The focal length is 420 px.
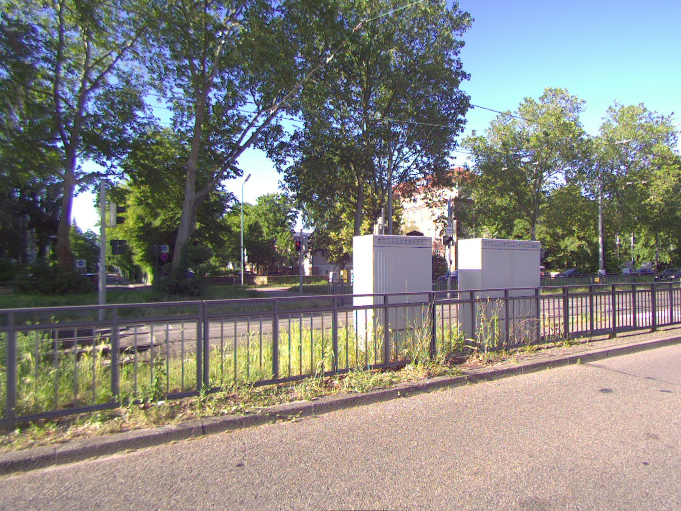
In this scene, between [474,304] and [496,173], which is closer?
[474,304]

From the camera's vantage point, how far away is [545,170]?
127ft

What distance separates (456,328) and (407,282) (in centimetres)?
157

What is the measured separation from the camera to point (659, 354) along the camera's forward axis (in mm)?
6326

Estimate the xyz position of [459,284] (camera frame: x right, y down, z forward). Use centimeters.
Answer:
(190, 44, 656)

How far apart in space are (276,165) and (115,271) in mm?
10075

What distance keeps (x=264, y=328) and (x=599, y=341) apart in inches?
250

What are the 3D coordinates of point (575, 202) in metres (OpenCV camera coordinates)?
(25.94, -5.67, 44.86)

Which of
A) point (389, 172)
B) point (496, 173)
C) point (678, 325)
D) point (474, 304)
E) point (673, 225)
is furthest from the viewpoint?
point (673, 225)

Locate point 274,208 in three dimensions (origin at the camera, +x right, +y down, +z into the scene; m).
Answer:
(-10.94, -7.68, 71.34)

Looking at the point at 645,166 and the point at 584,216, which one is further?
the point at 584,216

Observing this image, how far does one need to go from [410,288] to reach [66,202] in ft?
70.2

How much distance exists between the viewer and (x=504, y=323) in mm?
6218

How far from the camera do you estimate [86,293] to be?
20.1 m

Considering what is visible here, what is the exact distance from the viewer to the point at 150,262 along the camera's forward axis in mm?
50366

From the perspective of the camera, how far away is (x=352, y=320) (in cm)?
482

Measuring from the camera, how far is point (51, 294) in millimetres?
19482

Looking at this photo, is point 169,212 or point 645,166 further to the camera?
point 645,166

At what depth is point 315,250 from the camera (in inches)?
2711

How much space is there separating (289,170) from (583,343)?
20.5 m

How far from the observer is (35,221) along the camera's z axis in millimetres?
41744

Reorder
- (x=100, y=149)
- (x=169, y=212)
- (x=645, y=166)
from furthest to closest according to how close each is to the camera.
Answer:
(x=645, y=166)
(x=169, y=212)
(x=100, y=149)

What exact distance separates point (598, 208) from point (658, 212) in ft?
38.1
